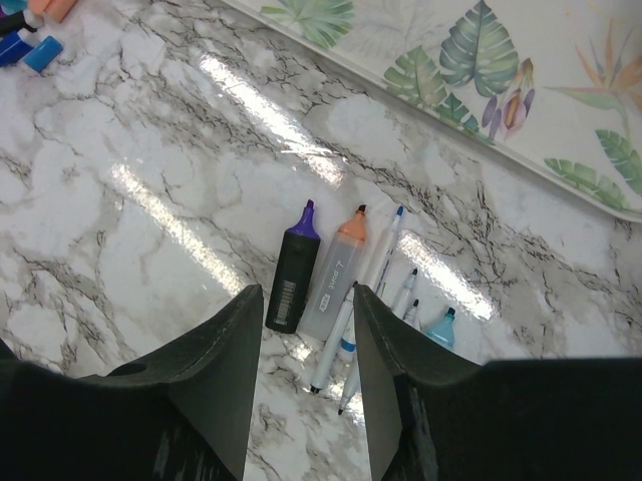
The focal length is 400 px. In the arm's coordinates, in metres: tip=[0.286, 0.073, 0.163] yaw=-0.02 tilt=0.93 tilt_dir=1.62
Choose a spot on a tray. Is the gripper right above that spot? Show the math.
Tray: pixel (562, 160)
Going straight down, the gripper lands at: (334, 280)
Offset right in the image ≈ 0.163 m
Offset up in the image ≈ 0.082 m
Image right, in the arm's axes = (cos(yaw), sin(yaw)) = (cos(-0.02), sin(-0.02)) = (1.000, -0.020)
Image up, in the arm's axes = (-sin(yaw), cos(yaw)) = (0.020, 1.000)
Move = offset right × image right + offset up × image up = 0.163 × (1.000, -0.020) + 0.082 × (0.020, 1.000) = (0.165, 0.079) m
Target = tip + move = (0.286, 0.073) + (0.165, 0.079) = (0.451, 0.152) m
Distance to move = √(0.165² + 0.079²) = 0.183 m
Lined up (within 0.02 m)? 0.183 ≥ 0.02, so no
